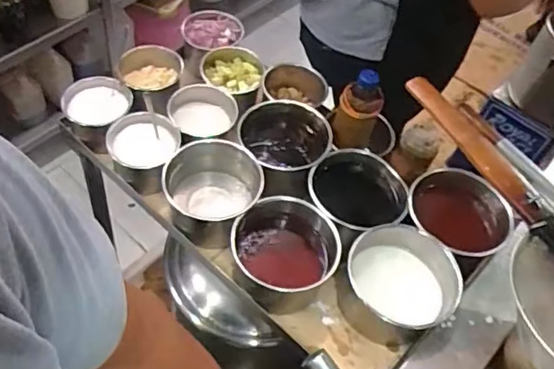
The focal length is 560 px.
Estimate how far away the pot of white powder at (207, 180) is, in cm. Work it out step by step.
Edges: (161, 179), (265, 180)
True size: about 16.6 cm
Apparent size = sqrt((265 - 161)^2 + (180 - 179)^2) = 104 px
Distance from the camera = focal length * true size / apparent size = 560 * 16.6 / 104 = 89.4 cm
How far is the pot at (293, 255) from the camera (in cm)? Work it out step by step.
Edges: (284, 195), (284, 314)
True size: about 17.8 cm
Apparent size = 314 - 195 = 119 px
Distance from the camera = focal length * true size / apparent size = 560 * 17.8 / 119 = 83.8 cm
